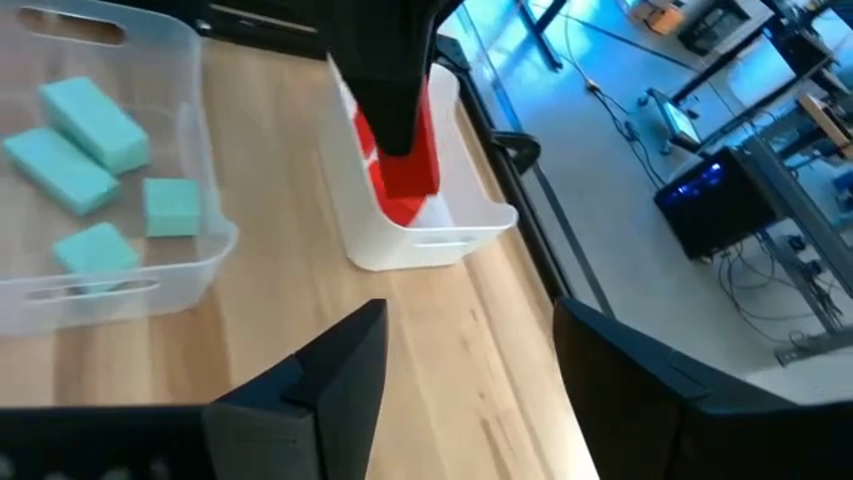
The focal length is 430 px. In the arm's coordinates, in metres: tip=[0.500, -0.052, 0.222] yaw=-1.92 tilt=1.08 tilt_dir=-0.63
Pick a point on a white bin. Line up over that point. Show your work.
White bin: at (447, 238)
Where the gripper would land: (283, 464)
Gap right in the picture ≈ 0.083 m
Gap up in the picture ≈ 0.164 m
Picture right, in the arm's axes = (cos(yaw), sin(yaw)) = (cos(-1.92), sin(-1.92)) = (-0.342, -0.940)
Picture up, in the arm's axes = (-sin(yaw), cos(yaw)) = (0.940, -0.342)
Move = gap right * picture right + gap up * picture up = 0.083 * (-0.342, -0.940) + 0.164 * (0.940, -0.342) = (0.126, -0.134) m
Goal = tip + move = (0.500, -0.052) + (0.126, -0.134) = (0.626, -0.186) m
Distance to move = sqrt(0.126^2 + (-0.134)^2) = 0.184 m
Already lined up (within 0.02 m)? 0.184 >= 0.02, so no
